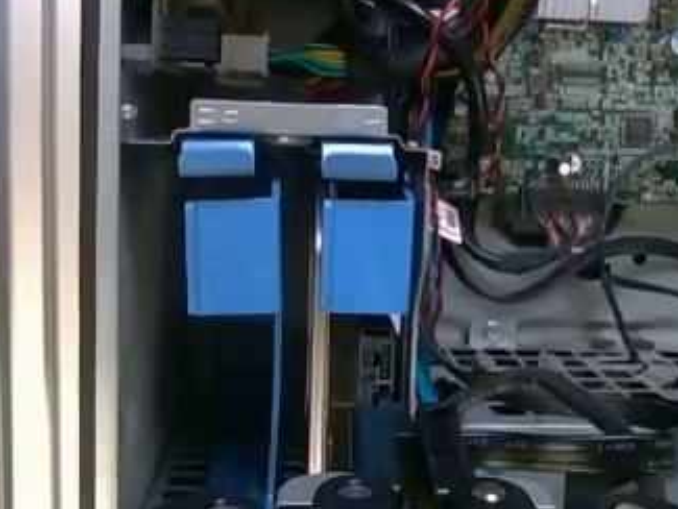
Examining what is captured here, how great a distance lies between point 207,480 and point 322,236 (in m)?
0.113

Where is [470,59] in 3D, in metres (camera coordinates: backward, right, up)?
(-0.244, 0.039, 0.059)

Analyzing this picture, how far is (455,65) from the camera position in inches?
9.69

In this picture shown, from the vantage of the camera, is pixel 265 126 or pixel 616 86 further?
pixel 616 86

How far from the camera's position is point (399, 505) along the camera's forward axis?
10.8cm

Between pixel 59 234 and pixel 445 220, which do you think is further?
pixel 59 234

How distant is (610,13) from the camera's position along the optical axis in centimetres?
31.3

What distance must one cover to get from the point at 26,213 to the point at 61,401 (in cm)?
7.8

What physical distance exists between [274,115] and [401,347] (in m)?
0.063

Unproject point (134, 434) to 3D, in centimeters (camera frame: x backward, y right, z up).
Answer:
(-22.3, -5.4, -4.8)

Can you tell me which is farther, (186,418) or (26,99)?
(26,99)

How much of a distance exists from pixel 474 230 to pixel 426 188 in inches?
5.83

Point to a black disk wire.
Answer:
(589, 397)

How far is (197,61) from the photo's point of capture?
7.88 inches

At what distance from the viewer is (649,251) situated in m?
0.337

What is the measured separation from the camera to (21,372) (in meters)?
0.341

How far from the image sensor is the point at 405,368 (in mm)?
202

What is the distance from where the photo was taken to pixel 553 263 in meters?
0.344
